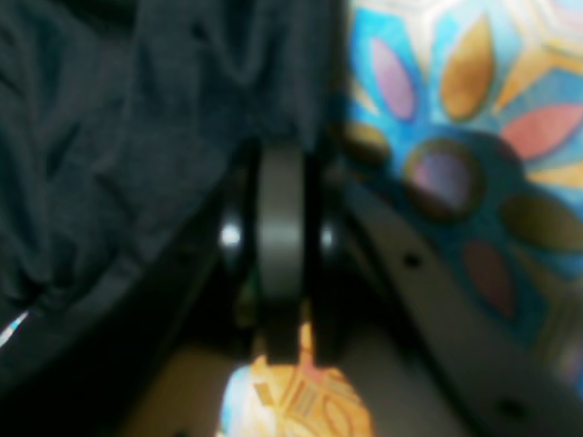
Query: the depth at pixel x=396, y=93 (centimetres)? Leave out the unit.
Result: 11.1
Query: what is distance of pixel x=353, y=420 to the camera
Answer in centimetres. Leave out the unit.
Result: 14.1
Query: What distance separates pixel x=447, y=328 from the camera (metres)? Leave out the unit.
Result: 0.067
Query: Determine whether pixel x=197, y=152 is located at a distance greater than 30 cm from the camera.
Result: no
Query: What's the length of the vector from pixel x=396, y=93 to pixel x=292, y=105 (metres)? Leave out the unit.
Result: 0.022
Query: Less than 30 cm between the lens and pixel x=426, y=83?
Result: yes
